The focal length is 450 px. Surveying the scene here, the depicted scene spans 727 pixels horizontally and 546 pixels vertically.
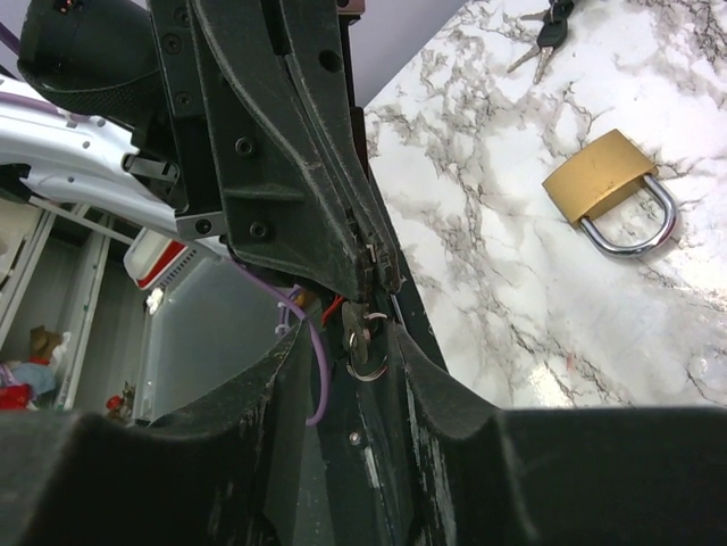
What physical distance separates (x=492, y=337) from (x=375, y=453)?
5.79 inches

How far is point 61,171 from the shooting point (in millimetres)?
384

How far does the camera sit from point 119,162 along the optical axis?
316 mm

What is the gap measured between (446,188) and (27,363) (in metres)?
2.071

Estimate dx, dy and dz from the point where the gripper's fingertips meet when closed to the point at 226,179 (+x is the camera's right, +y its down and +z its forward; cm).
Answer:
(-4.3, -5.4, 0.8)

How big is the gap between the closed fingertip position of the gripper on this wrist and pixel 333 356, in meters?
0.339

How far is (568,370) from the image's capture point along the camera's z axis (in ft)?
1.016

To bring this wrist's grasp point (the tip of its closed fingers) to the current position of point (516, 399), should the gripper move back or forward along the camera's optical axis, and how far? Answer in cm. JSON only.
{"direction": "forward", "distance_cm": 17.9}

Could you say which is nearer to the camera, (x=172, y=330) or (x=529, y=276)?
(x=529, y=276)

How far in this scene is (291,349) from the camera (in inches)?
4.53

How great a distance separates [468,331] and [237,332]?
387 mm

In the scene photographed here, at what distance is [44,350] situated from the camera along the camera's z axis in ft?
6.607

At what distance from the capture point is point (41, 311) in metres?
2.187

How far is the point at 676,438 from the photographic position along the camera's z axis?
32 millimetres

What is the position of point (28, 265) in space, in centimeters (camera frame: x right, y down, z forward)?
(-155.6, -4.5, 203.1)

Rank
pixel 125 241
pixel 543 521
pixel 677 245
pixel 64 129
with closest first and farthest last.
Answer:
pixel 543 521, pixel 677 245, pixel 64 129, pixel 125 241

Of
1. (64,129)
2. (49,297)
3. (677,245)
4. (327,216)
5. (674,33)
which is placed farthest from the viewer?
(49,297)

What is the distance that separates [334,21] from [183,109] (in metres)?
0.061

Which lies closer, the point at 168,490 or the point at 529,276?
the point at 168,490

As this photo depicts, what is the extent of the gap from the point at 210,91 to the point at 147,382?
0.791 m

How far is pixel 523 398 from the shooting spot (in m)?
0.325

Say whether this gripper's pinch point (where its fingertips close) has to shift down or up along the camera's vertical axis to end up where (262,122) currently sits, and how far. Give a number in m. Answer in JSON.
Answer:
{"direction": "up", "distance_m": 0.064}

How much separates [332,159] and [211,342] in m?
0.628

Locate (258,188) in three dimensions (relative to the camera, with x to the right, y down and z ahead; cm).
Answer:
(-3.8, -3.1, 15.8)

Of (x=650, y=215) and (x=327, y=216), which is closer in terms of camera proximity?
(x=327, y=216)

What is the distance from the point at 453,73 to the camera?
52.8 centimetres

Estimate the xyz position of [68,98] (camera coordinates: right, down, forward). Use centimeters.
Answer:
(-13.9, -8.3, 20.6)
